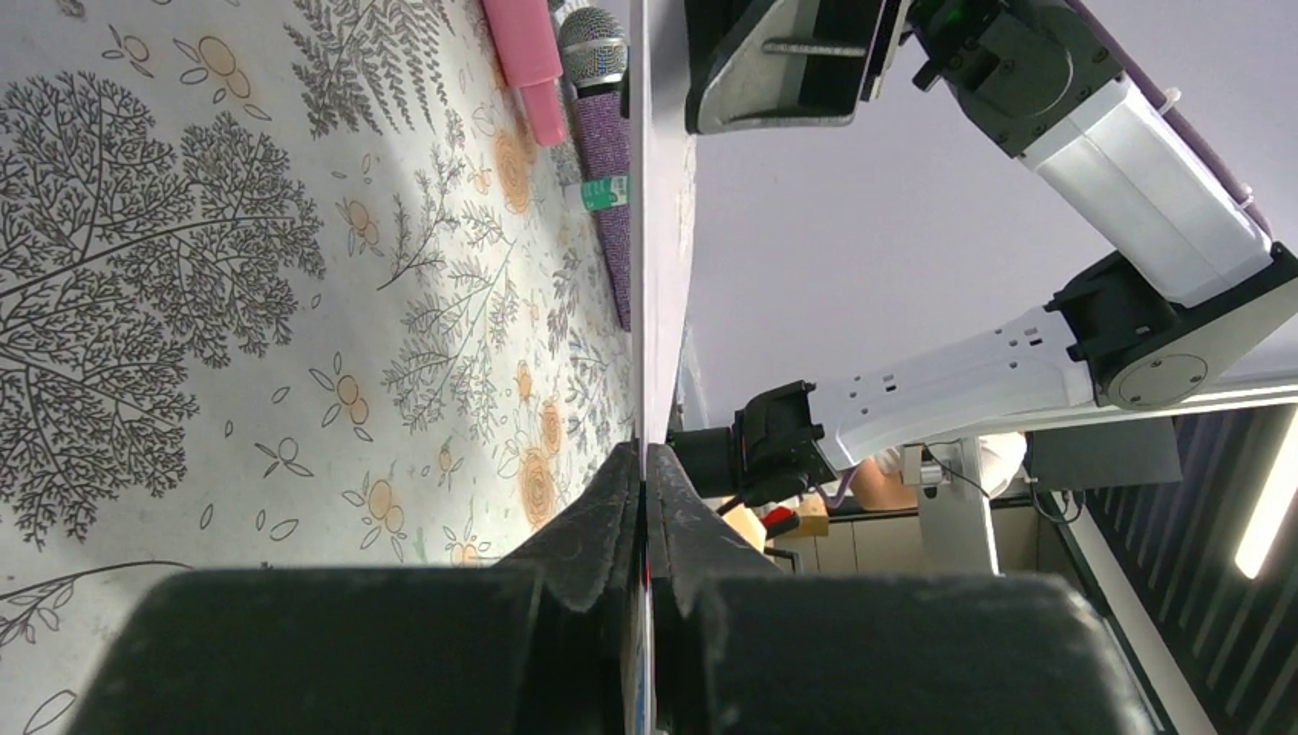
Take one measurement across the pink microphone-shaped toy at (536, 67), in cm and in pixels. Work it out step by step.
Physical span: about 3.0 cm
Edges: (506, 76), (558, 61)
Span in pixels = sqrt((558 - 506)^2 + (76 - 61)^2) = 54 px
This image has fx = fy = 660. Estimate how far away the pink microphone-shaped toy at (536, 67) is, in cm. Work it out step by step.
Distance = focal length * physical span / span in pixels = 660 * 3.0 / 54 = 36.7 cm
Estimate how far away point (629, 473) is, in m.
0.120
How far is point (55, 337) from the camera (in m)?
0.123
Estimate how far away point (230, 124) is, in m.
0.171
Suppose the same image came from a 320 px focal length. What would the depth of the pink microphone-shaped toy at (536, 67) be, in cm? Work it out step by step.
Distance = focal length * physical span / span in pixels = 320 * 3.0 / 54 = 17.8 cm
